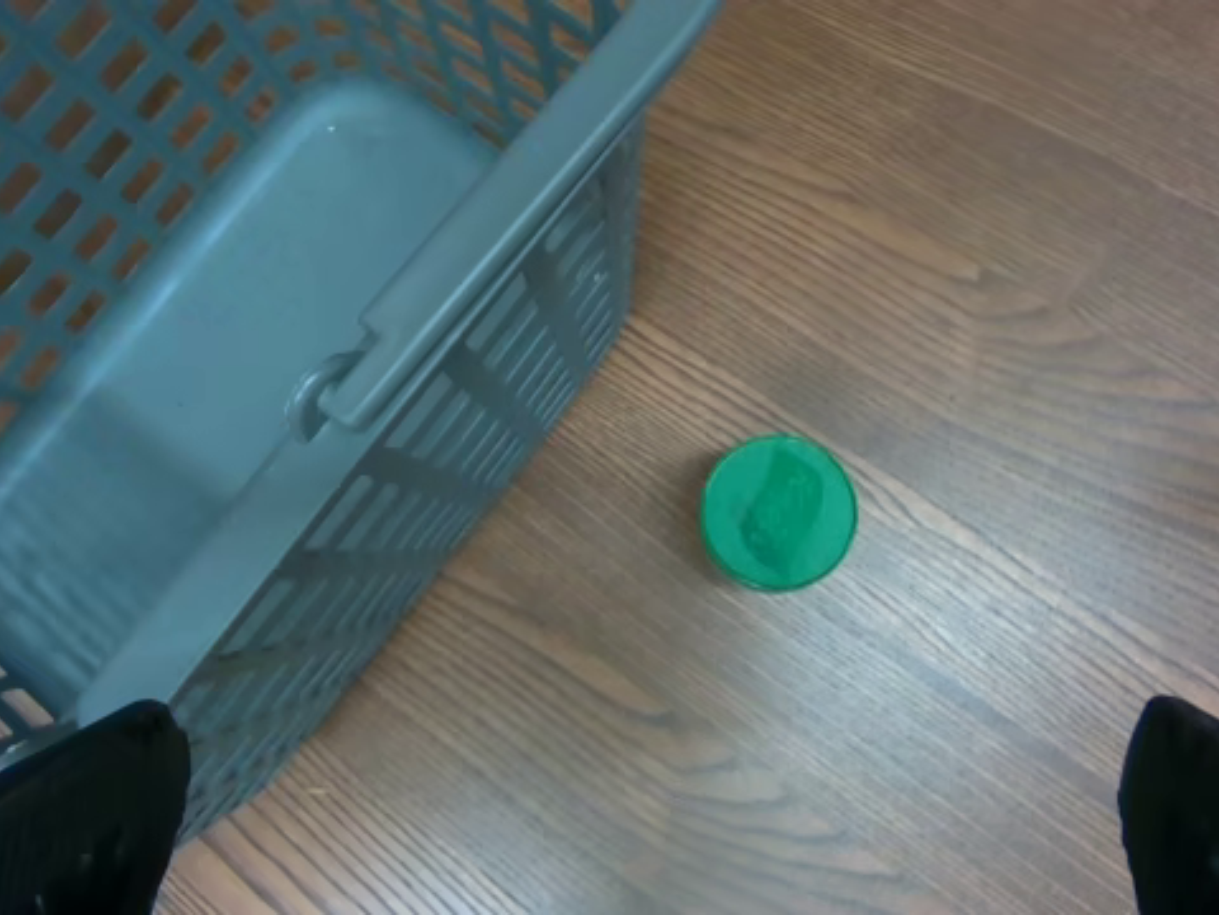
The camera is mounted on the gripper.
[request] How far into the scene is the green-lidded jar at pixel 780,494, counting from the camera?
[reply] 34.9 cm
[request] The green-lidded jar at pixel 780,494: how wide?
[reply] 6.4 cm
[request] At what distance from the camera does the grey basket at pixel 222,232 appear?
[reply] 44.5 cm
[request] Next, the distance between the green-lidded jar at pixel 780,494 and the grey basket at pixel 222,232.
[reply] 33.1 cm
